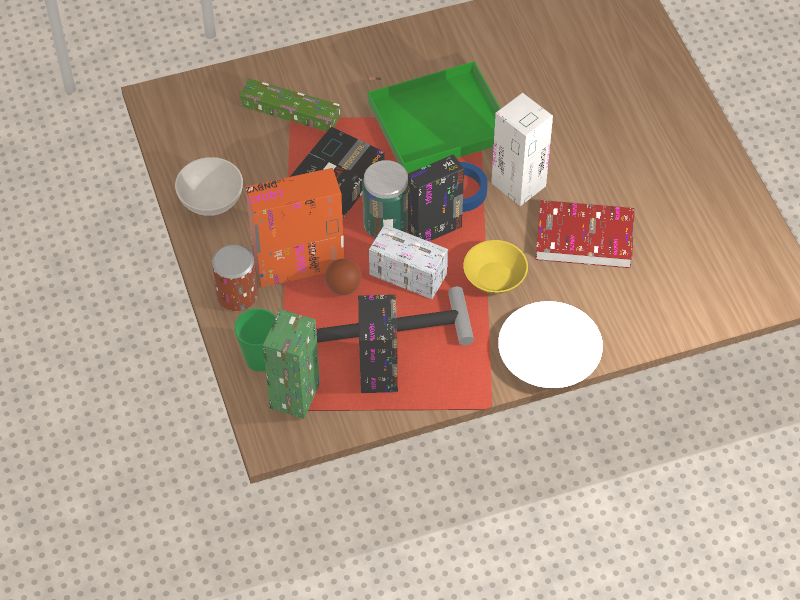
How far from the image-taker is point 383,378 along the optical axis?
10.566 ft

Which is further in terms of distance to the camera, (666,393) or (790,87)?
(790,87)

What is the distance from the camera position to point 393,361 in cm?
317.7

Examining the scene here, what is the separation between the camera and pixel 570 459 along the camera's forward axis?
3986mm

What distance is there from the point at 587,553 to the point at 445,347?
76.5 centimetres

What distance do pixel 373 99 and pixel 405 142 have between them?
0.123m

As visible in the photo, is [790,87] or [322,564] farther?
[790,87]

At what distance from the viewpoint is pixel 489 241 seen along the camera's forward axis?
3403mm

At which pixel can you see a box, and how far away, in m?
(291, 363), 3.092 m

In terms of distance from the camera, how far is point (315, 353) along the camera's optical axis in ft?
10.412

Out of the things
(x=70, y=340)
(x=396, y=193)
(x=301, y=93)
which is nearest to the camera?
(x=396, y=193)

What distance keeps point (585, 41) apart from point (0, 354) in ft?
4.819

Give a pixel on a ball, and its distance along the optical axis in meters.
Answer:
(343, 277), 3.327 meters

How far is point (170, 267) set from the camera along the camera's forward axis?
427.9cm

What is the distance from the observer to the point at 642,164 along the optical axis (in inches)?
139.90

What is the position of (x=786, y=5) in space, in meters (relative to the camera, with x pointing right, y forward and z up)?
(0.982, 4.745, 0.749)

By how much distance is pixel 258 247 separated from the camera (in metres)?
3.288

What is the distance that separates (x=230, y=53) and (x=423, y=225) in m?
1.427

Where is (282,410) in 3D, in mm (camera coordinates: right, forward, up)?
(-203, 3230, -191)
